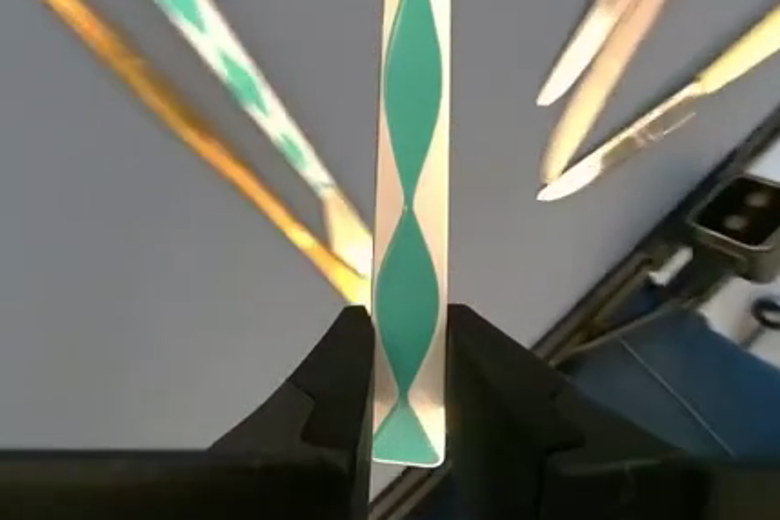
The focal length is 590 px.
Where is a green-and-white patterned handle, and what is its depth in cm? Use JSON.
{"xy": [410, 266], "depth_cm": 9.5}
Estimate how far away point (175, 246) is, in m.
0.22
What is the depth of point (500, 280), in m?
0.29
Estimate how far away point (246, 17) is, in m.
0.20
